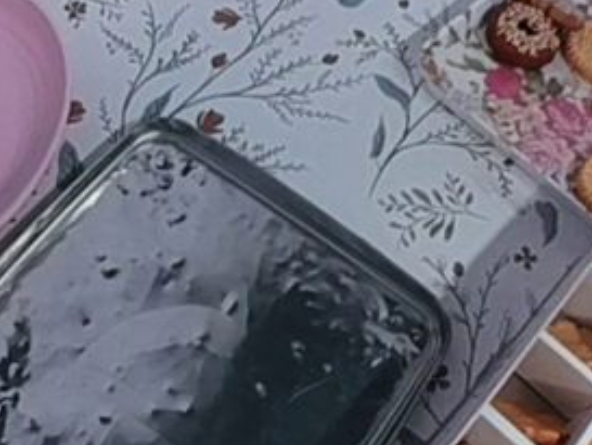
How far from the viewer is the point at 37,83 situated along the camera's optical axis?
36.5cm

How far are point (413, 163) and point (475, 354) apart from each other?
10.6 cm

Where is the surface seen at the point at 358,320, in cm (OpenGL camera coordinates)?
(2.9, -4.4, -33.4)

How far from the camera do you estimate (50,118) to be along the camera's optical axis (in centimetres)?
35.1

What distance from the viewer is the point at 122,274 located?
331mm

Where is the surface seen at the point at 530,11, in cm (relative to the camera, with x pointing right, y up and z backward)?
(14.0, 12.9, -42.2)

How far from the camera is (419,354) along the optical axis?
32.9 cm

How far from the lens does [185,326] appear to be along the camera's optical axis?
323 mm

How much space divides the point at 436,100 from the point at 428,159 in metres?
0.04

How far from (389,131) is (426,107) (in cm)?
2.9

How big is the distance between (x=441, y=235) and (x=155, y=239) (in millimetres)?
140

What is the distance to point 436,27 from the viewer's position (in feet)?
1.41

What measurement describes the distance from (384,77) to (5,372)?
0.825 ft

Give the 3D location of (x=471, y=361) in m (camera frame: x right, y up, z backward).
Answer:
(0.082, -0.064, -0.334)

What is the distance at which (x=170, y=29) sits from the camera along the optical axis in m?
0.41

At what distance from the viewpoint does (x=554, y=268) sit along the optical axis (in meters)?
0.36

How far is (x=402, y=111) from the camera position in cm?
39.7

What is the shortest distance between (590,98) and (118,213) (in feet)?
0.92
